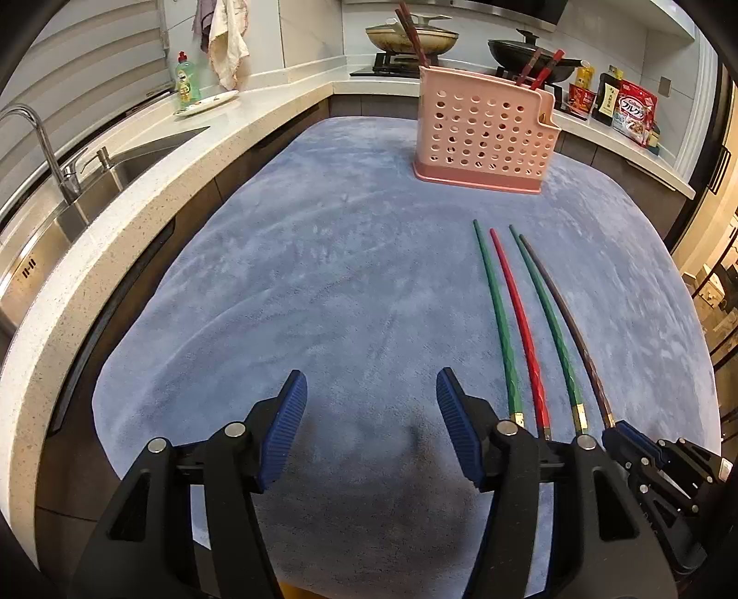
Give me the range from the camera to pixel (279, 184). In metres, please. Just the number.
0.332
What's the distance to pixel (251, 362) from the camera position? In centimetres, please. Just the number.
18.6
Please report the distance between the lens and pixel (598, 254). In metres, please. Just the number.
0.261
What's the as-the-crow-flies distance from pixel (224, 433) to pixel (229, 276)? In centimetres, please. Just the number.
19.5
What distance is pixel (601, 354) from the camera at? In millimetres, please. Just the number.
185
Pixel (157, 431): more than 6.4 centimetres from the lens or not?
yes
